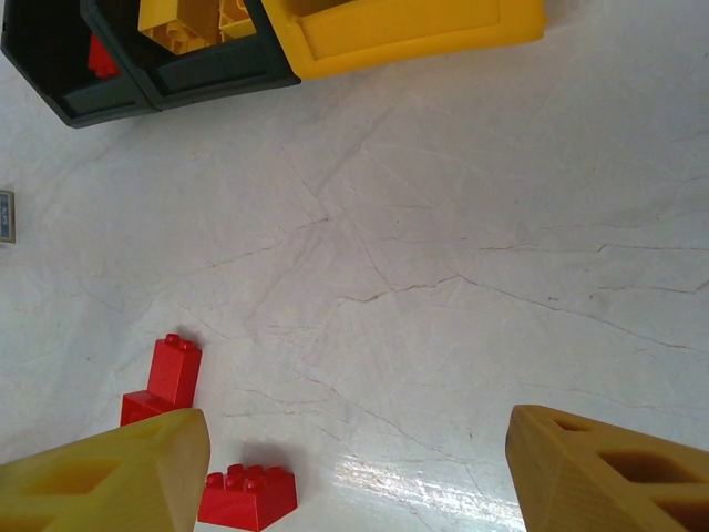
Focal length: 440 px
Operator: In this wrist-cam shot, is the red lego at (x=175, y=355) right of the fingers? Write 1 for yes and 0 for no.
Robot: 0
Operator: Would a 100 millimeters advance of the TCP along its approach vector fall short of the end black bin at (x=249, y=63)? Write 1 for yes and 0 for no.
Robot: 1
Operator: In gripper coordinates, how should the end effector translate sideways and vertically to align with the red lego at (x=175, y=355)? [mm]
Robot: 118 millimeters to the left, 107 millimeters down
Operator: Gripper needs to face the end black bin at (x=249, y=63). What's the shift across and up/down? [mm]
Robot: 56 millimeters to the left, 68 millimeters up
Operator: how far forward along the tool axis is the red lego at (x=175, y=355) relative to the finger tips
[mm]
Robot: 164 millimeters
